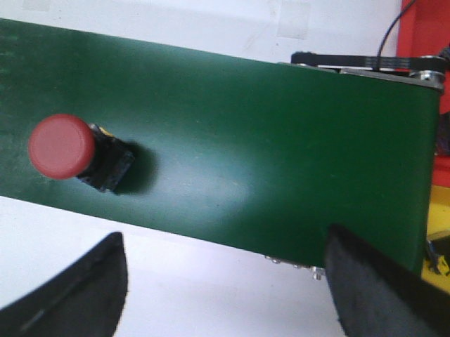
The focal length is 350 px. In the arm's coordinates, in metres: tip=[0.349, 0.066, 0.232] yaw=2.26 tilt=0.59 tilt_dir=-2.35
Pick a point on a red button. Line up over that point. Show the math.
Red button: at (61, 144)
Going straight down, the gripper lands at: (243, 246)
Error right in the image: about -0.100 m
Error up in the image: about 0.061 m
Image right, in the arm's axes = (cos(yaw), sin(yaw)) = (cos(2.26), sin(2.26)) = (-0.636, 0.772)
Image up, in the arm's axes = (-sin(yaw), cos(yaw)) = (-0.772, -0.636)
Move = error right * image right + error up * image up = -0.100 * (-0.636, 0.772) + 0.061 * (-0.772, -0.636) = (0.017, -0.116) m
Target = tip + move = (0.349, 0.066) + (0.017, -0.116) = (0.366, -0.050) m
Distance to move = sqrt(0.017^2 + (-0.116)^2) = 0.117 m
Already lined up (within 0.02 m)? 0.117 >= 0.02, so no
